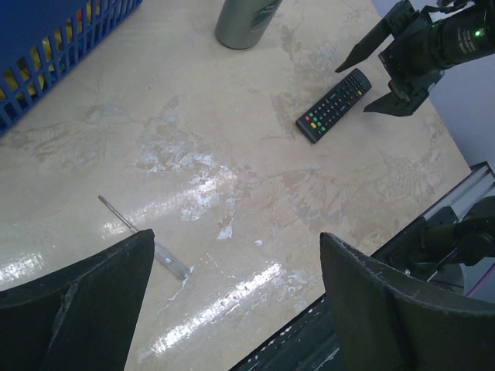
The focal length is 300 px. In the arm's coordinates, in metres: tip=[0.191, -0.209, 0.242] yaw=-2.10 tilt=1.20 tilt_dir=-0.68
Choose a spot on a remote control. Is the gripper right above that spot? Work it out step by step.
Remote control: at (326, 114)
Spot straight below the gripper: (171, 268)
Error right in the picture ≈ 0.223 m
Error up in the picture ≈ 0.247 m
Picture right, in the arm's axes = (cos(yaw), sin(yaw)) = (cos(-2.10), sin(-2.10)) = (-0.505, -0.863)
Picture up, in the arm's axes = (-sin(yaw), cos(yaw)) = (0.863, -0.505)
Move = error right × picture right + error up × picture up = 0.223 × (-0.505, -0.863) + 0.247 × (0.863, -0.505) = (0.101, -0.317) m
Goal = tip + move = (0.191, -0.209) + (0.101, -0.317) = (0.292, -0.526) m
Length of the move = √(0.101² + (-0.317)²) = 0.333 m
Lined up (within 0.02 m)? 0.333 ≥ 0.02, so no
